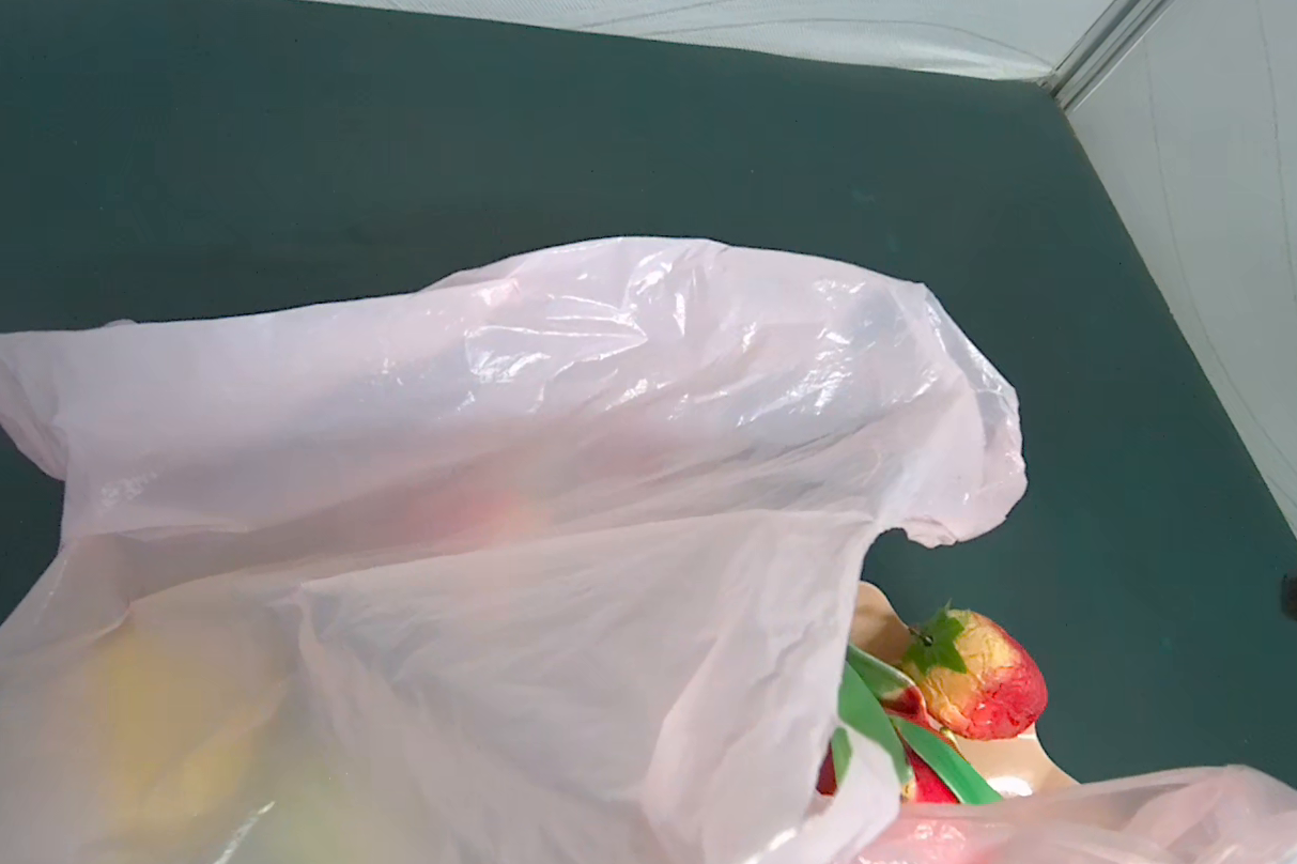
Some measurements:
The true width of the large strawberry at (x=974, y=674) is 5cm.
